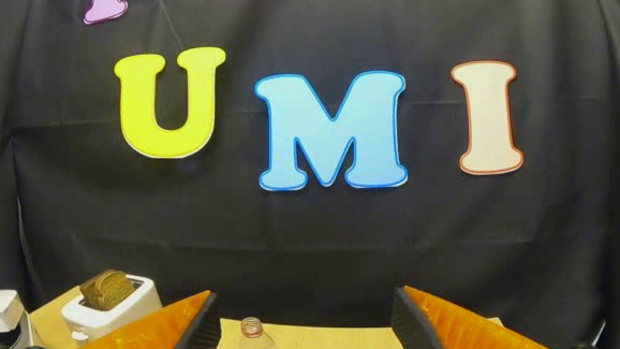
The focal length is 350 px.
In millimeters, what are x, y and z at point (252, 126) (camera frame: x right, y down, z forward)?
(-133, -126, 790)

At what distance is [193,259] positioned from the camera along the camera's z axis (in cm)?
84.1

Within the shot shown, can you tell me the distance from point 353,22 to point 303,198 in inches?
18.99

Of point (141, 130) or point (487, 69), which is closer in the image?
point (487, 69)

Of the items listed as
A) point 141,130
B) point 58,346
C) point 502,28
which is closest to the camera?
point 58,346

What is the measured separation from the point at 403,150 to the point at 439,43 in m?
0.30

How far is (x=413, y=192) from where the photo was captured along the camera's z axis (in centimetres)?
74.9

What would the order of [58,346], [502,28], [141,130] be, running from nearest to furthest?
[58,346], [502,28], [141,130]

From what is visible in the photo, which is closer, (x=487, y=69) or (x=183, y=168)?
(x=487, y=69)

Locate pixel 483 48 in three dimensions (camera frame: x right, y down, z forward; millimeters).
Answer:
(412, -327, 692)

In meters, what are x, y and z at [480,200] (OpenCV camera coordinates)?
(0.387, 0.072, 0.721)

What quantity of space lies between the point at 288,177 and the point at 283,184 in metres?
0.02

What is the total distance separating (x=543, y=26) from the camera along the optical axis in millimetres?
648

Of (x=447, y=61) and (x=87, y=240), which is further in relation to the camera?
(x=87, y=240)

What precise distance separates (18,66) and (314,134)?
3.290 ft

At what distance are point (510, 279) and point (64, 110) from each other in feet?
4.31

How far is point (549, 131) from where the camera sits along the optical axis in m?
0.68

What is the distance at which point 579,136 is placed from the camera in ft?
2.13

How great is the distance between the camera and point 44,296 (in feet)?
2.96

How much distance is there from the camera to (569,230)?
0.68 metres

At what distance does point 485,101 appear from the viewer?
703 millimetres

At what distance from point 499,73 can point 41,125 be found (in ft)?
4.18

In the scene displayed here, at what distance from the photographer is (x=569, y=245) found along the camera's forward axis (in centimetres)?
67.4
